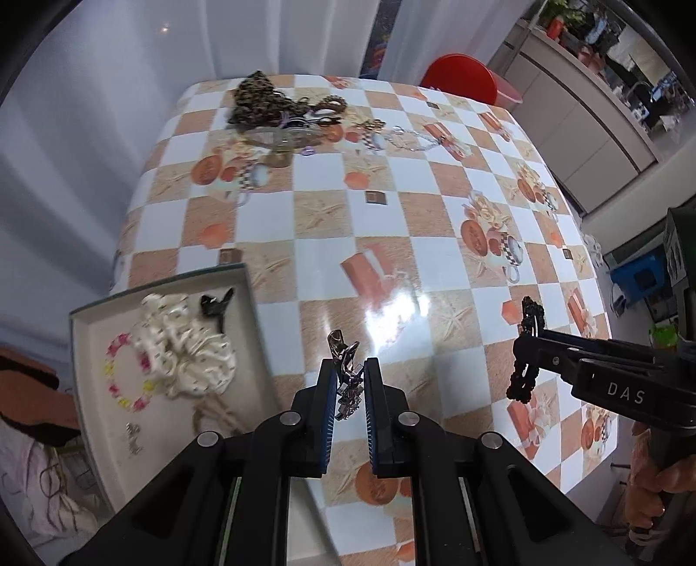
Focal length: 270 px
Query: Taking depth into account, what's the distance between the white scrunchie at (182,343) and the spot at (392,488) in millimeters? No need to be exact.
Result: 228 mm
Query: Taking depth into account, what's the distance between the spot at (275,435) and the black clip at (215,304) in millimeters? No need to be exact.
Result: 174 mm
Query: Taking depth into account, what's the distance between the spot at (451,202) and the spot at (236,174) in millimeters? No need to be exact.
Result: 277 mm
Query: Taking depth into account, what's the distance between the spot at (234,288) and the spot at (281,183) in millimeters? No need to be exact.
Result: 140 mm
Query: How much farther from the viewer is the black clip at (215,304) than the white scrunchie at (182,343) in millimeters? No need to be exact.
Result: 29 mm
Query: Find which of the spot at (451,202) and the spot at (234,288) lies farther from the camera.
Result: the spot at (451,202)
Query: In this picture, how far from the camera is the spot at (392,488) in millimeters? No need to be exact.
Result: 208 mm
